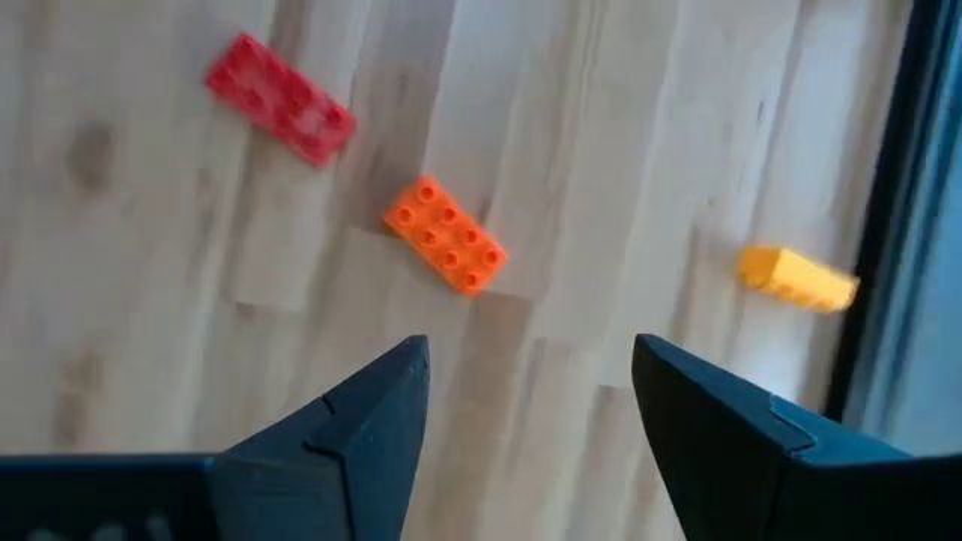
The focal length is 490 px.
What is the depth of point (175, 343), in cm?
24.0
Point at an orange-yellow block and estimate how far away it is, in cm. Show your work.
Location: (776, 271)
Edges: (741, 255), (850, 301)
Span in the image = √((850 − 741)² + (301 − 255)²) = 118 px
Actual span ≈ 7.6 cm
Depth = focal length × actual span / span in the image = 490 × 7.6 / 118 = 31.6 cm
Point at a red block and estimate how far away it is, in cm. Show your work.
Location: (251, 77)
Edges: (263, 127), (301, 75)
Span in the image = √((301 − 263)² + (127 − 75)²) = 64 px
Actual span ≈ 3.1 cm
Depth = focal length × actual span / span in the image = 490 × 3.1 / 64 = 23.7 cm
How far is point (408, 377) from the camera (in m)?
0.09
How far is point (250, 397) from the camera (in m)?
0.25
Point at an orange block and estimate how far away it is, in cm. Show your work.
Location: (426, 217)
Edges: (403, 193), (489, 279)
Span in the image = √((489 − 403)² + (279 − 193)²) = 122 px
Actual span ≈ 6.3 cm
Depth = focal length × actual span / span in the image = 490 × 6.3 / 122 = 25.3 cm
